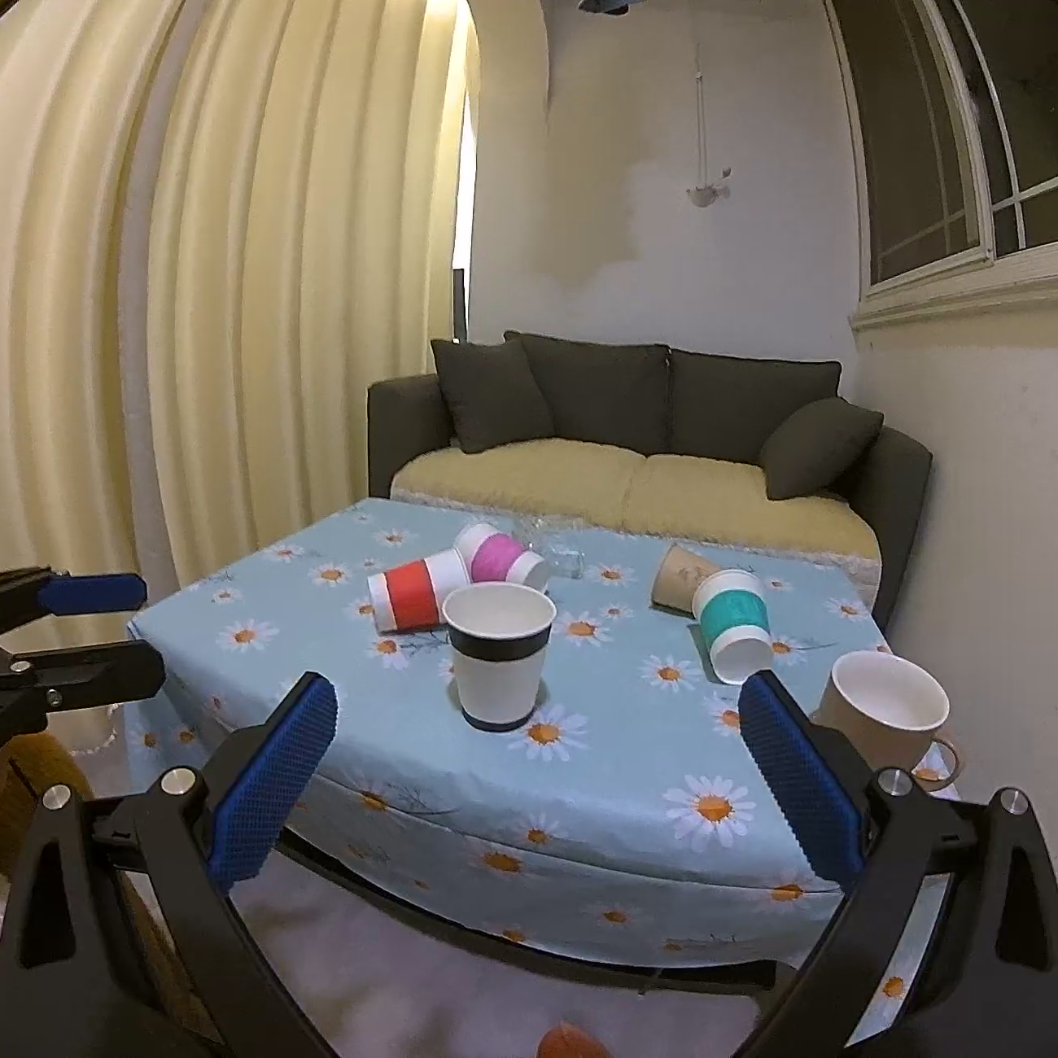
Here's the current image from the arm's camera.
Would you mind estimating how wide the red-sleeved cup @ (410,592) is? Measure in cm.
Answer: 6.3
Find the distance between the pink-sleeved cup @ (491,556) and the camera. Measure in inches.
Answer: 20.3
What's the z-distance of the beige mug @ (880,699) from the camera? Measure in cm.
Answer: 28.0
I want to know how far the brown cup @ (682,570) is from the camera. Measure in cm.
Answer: 49.7
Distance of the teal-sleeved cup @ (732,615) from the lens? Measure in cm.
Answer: 40.2
